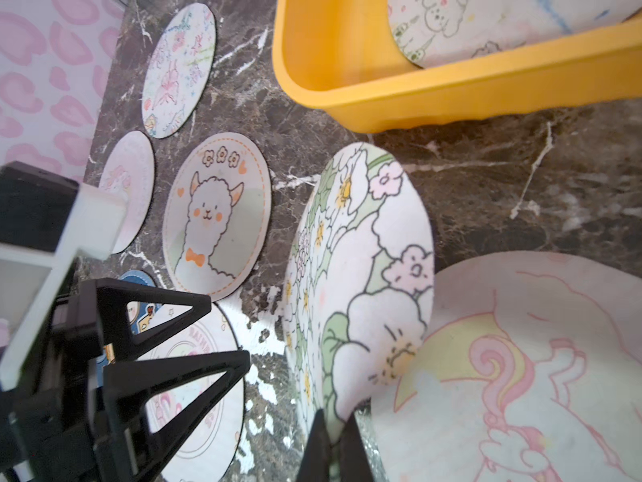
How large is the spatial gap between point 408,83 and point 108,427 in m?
0.202

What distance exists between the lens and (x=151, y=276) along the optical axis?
35.7cm

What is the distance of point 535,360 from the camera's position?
0.461 feet

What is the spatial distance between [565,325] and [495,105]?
0.373 ft

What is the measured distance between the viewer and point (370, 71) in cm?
20.8

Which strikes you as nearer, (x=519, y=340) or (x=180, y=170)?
(x=519, y=340)

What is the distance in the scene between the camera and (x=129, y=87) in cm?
47.1

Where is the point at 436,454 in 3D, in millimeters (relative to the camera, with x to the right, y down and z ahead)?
(70, 119, 160)

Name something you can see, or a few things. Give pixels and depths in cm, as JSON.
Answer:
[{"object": "unicorn coaster", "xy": [553, 366], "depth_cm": 13.7}, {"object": "alpaca coaster", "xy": [220, 213], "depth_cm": 29.6}]

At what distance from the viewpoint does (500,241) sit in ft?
0.515

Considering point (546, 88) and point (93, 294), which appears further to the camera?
point (93, 294)

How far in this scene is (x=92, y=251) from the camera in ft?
0.447

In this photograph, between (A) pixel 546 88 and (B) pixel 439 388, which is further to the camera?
(B) pixel 439 388

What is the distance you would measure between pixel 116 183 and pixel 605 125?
562 mm

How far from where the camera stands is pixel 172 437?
0.156 meters

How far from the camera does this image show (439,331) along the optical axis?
16.8 cm

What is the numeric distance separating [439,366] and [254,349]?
0.518ft

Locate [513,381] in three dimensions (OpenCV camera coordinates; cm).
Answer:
(10.6, 7.2, 14.5)
